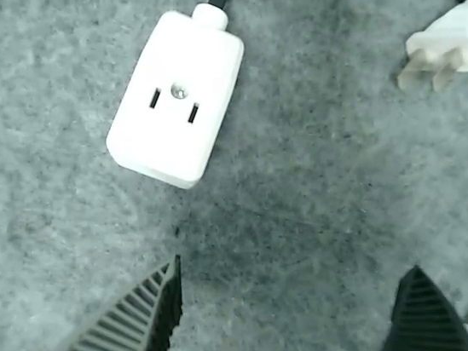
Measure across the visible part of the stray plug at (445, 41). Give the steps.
True size ≈ 2.1 cm
Endpoints: (433, 22), (465, 71)
Size in pixels = √((465 - 433)² + (71 - 22)²) = 59 px
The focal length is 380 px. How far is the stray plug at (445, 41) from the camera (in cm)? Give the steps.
Depth = focal length × true size / size in pixels = 380 × 2.1 / 59 = 13.5 cm
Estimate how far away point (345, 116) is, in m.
0.14
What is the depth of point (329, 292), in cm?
14.2
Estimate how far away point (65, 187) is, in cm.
13.2
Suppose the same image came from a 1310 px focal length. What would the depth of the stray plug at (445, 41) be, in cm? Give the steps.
Depth = focal length × true size / size in pixels = 1310 × 2.1 / 59 = 46.6 cm
